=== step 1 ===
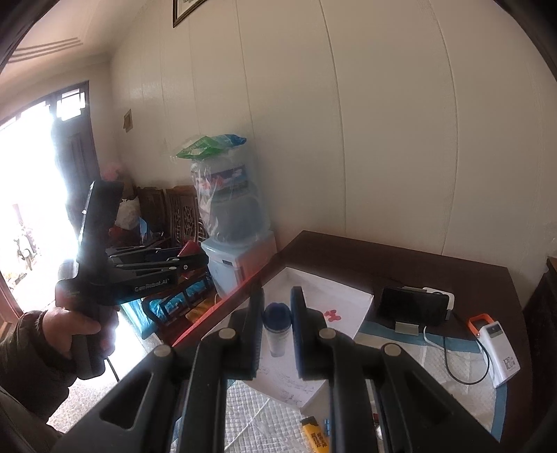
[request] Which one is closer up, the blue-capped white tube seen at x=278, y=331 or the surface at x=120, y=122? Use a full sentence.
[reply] Between the blue-capped white tube seen at x=278, y=331 and the surface at x=120, y=122, the one that comes first in depth is the blue-capped white tube seen at x=278, y=331.
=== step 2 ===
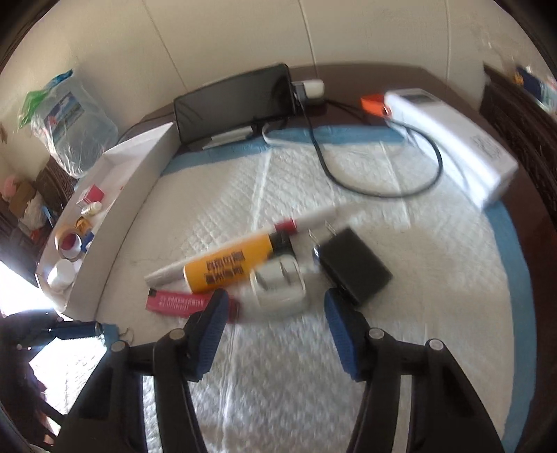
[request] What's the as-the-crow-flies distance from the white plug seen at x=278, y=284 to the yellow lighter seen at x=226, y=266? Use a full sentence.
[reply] Between the white plug seen at x=278, y=284 and the yellow lighter seen at x=226, y=266, the distance is 0.045 m.
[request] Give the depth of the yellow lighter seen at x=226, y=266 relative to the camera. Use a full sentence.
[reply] The yellow lighter seen at x=226, y=266 lies at roughly 0.137 m from the camera.
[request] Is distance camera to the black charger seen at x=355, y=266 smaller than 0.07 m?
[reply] No
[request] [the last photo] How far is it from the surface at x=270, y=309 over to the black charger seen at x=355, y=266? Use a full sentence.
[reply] The distance of the surface at x=270, y=309 from the black charger seen at x=355, y=266 is about 0.051 m.
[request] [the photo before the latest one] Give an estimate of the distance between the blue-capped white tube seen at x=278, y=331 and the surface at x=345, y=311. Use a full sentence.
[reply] The distance separating the blue-capped white tube seen at x=278, y=331 and the surface at x=345, y=311 is roughly 0.407 m.
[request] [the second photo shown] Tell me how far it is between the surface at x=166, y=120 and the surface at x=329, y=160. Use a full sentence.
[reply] The surface at x=329, y=160 lies at a distance from the surface at x=166, y=120 of about 0.415 m.
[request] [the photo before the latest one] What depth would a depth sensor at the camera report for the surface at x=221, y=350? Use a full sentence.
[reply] The camera is separated from the surface at x=221, y=350 by 0.068 m.
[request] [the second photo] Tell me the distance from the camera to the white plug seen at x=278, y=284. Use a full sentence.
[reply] The photo places the white plug seen at x=278, y=284 at a depth of 0.108 m.
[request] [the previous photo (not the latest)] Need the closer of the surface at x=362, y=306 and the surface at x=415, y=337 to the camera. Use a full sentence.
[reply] Looking at the surface at x=362, y=306 and the surface at x=415, y=337, the camera sits closer to the surface at x=415, y=337.
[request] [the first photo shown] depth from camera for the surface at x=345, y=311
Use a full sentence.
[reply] The depth at the surface at x=345, y=311 is 0.455 m.
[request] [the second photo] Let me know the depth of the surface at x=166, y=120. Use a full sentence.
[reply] The surface at x=166, y=120 is at a depth of 0.396 m.
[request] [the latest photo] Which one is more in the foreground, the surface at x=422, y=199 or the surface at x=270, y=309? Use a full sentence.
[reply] Depth-wise, of the surface at x=422, y=199 and the surface at x=270, y=309, the nearer is the surface at x=270, y=309.
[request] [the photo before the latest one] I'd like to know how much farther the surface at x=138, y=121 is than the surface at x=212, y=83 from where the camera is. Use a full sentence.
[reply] Relative to the surface at x=212, y=83, the surface at x=138, y=121 is further back by 0.581 m.
